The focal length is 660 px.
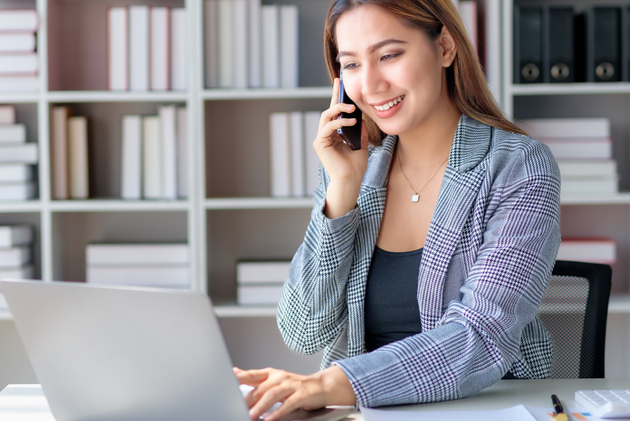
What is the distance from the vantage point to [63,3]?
93.8 inches

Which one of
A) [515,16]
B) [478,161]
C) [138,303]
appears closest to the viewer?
[138,303]

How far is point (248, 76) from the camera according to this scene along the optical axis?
224 centimetres

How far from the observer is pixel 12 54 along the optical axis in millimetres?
2156

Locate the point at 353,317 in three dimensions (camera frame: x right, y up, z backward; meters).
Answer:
(0.07, -0.21, -1.30)

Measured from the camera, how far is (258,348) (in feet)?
8.42

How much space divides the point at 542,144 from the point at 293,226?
139cm

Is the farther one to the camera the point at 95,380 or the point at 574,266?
the point at 574,266

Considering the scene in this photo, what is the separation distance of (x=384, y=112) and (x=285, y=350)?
1.48 metres

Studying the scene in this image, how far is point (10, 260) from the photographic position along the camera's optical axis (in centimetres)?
221

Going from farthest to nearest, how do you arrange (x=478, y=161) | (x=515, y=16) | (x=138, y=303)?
(x=515, y=16)
(x=478, y=161)
(x=138, y=303)

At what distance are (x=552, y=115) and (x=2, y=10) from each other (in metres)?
1.97

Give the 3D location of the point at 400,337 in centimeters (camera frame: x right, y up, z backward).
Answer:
(17, -25, -130)

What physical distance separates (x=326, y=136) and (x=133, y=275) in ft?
3.84

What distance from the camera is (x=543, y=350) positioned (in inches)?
49.0

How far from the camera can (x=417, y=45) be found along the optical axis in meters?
1.26

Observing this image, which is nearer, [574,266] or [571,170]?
[574,266]

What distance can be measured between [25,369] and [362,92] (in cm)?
191

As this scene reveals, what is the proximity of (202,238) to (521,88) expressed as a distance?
116 cm

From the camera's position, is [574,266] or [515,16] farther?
[515,16]

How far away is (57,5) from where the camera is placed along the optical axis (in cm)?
234

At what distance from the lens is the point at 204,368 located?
0.71 m

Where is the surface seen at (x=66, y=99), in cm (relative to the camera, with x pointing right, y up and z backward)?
(-82, 37, -216)
